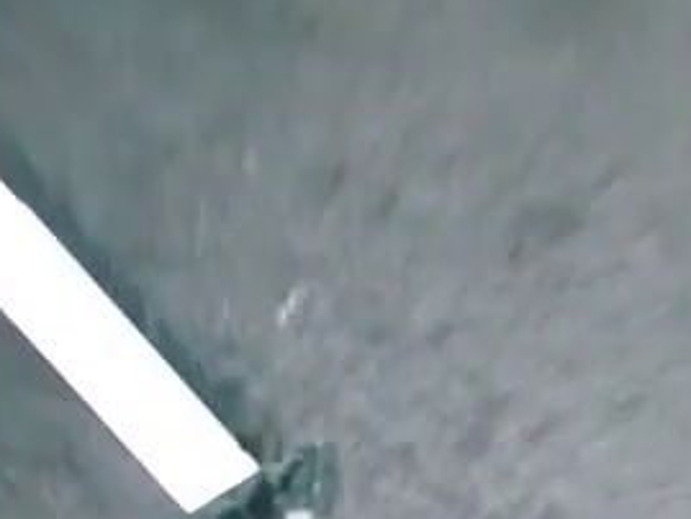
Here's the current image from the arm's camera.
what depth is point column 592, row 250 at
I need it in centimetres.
~19 centimetres
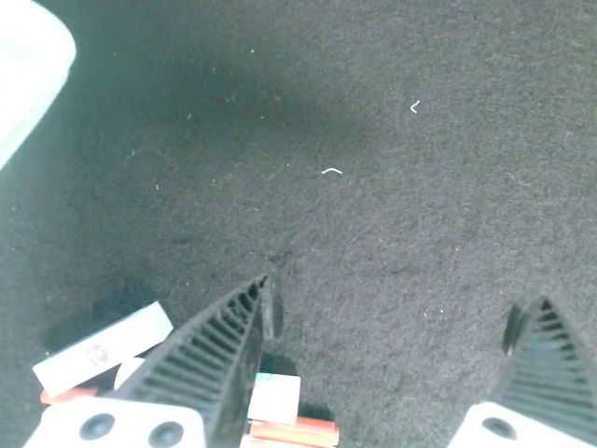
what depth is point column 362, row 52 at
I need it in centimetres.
~19 centimetres
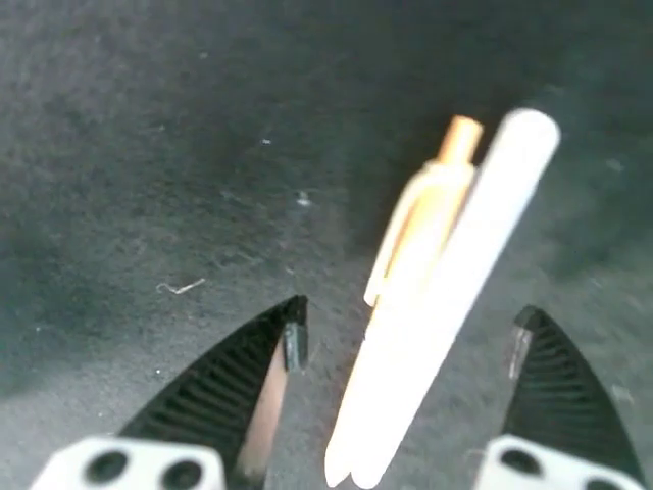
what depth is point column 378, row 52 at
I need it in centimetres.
~11 centimetres
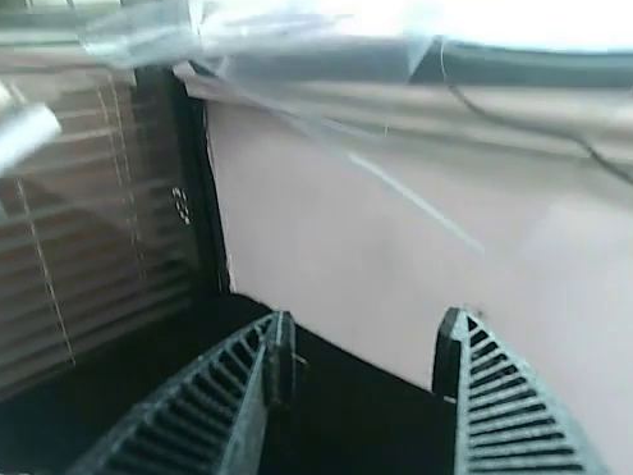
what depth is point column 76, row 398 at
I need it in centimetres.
~65 centimetres
